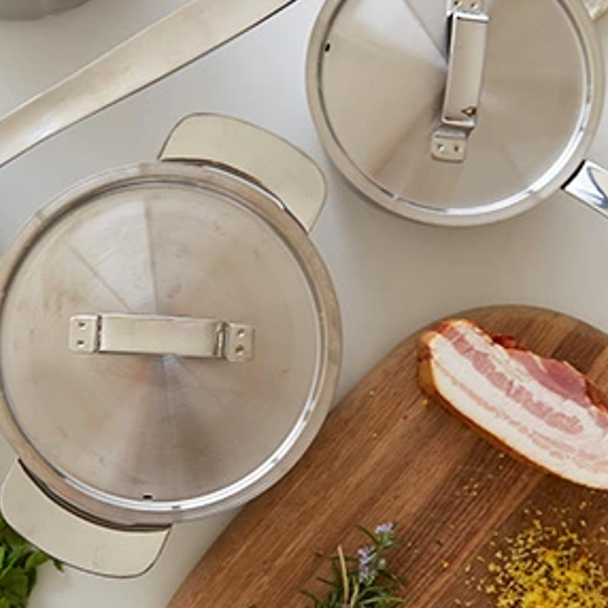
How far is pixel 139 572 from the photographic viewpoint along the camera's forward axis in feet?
3.08

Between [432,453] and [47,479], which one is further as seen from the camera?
[432,453]

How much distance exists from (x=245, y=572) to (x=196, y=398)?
0.23 metres

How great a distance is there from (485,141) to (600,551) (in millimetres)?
361

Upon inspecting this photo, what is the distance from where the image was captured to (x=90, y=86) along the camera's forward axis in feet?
3.14

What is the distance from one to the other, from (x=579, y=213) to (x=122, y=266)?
0.44 meters

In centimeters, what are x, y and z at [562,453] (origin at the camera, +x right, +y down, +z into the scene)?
(21, 12, 106)

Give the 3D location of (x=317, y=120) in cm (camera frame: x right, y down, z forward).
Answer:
(1, -15, 101)

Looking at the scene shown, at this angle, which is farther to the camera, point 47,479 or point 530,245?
point 530,245

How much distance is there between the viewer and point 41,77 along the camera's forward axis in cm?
110

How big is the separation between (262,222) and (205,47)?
0.14 metres

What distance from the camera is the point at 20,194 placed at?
109 cm

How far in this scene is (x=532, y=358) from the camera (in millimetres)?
1063

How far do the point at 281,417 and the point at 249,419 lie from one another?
0.02 meters

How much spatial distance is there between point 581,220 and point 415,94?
8.9 inches

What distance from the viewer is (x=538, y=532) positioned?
1.09m

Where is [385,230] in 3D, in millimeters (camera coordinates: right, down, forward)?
(71, -64, 1116)

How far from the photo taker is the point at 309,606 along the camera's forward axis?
3.53 ft

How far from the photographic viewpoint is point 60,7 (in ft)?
3.45

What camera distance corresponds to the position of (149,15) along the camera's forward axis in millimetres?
1100

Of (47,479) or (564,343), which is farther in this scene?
(564,343)
